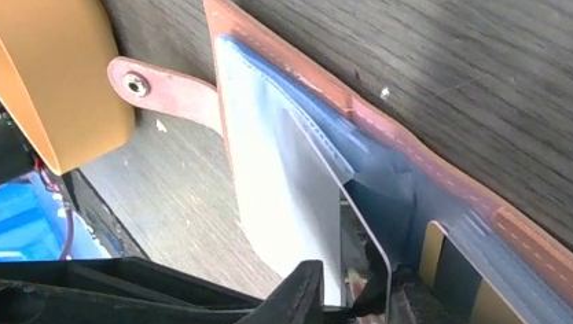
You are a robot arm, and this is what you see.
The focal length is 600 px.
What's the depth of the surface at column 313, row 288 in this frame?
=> approx. 12.5 cm
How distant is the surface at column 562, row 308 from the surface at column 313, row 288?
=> approx. 5.0 cm
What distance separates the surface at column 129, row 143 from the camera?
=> approx. 34.9 cm
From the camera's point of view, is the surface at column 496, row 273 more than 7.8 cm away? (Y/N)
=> Y
